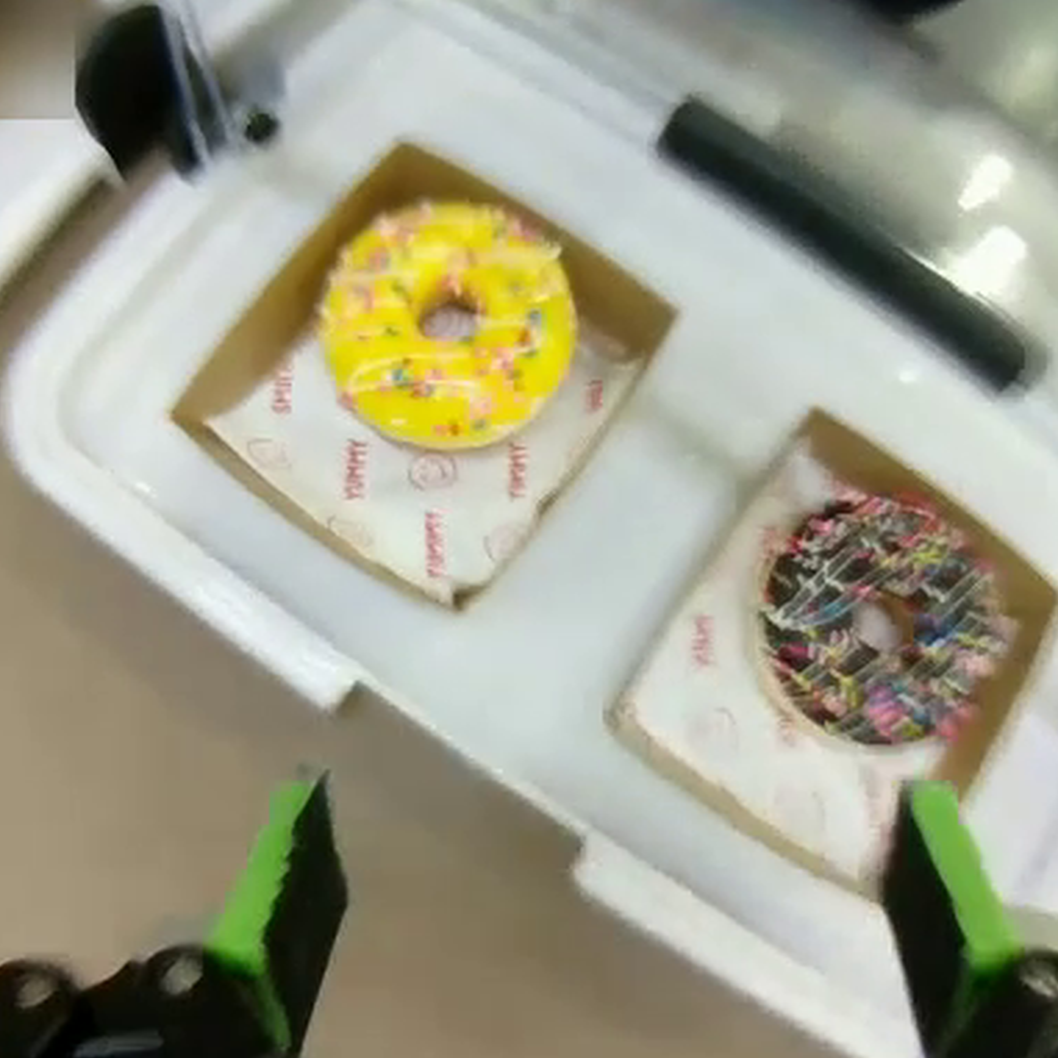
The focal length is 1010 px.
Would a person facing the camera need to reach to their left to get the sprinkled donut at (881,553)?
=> yes
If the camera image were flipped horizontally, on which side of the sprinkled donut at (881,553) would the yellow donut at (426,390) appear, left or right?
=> right
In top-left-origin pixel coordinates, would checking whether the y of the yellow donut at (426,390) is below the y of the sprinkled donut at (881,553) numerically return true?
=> yes
